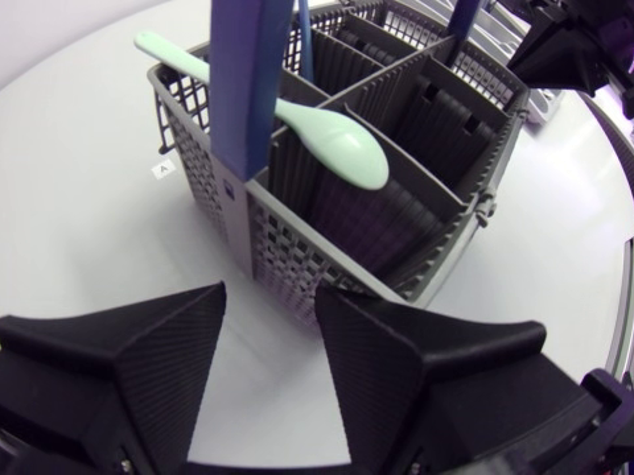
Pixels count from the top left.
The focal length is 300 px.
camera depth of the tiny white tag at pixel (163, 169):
9 inches
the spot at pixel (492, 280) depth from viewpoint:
9 inches
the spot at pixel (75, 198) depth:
8 inches
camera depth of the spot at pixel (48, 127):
8 inches
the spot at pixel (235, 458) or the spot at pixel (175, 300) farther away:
the spot at pixel (235, 458)
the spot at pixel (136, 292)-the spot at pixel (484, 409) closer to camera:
the spot at pixel (484, 409)
